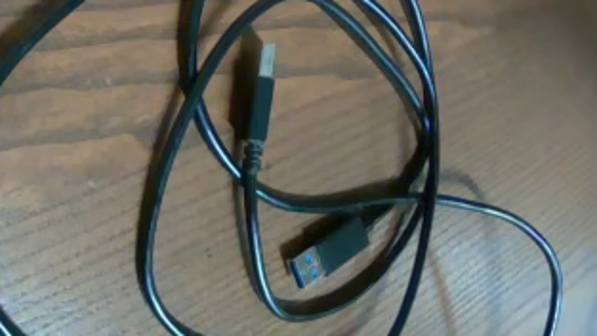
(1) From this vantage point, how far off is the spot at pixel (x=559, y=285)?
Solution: 0.369m
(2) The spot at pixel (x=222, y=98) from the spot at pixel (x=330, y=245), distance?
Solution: 0.072m
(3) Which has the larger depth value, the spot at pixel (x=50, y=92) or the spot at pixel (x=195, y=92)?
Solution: the spot at pixel (x=195, y=92)
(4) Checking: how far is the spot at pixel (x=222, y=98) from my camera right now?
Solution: 0.211m
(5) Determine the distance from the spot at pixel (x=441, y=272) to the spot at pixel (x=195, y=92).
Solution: 0.166m
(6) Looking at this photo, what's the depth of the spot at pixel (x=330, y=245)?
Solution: 0.240m
